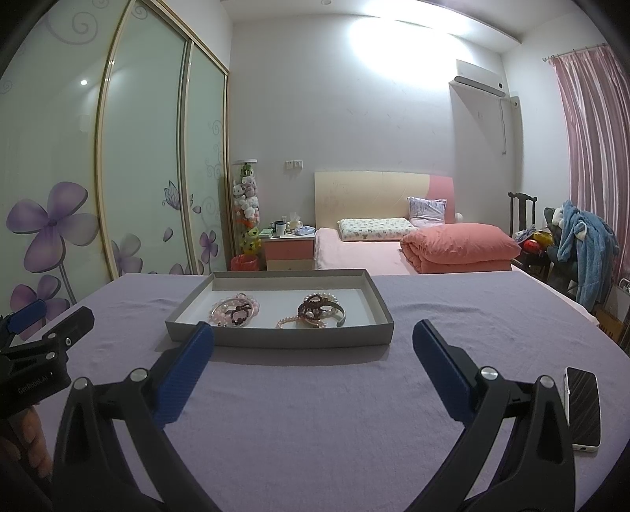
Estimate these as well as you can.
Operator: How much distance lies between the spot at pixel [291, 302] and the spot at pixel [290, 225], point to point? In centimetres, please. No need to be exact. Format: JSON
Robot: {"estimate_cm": 189}
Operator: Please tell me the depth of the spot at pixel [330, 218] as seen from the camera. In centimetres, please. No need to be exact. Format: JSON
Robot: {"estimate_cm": 231}
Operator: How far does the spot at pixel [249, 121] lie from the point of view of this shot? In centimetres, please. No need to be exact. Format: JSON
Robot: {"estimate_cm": 211}
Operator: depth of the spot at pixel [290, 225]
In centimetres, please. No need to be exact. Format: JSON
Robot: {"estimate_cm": 227}
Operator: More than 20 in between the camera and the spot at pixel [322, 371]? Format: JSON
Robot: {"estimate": false}
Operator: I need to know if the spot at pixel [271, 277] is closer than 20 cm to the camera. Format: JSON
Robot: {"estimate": false}
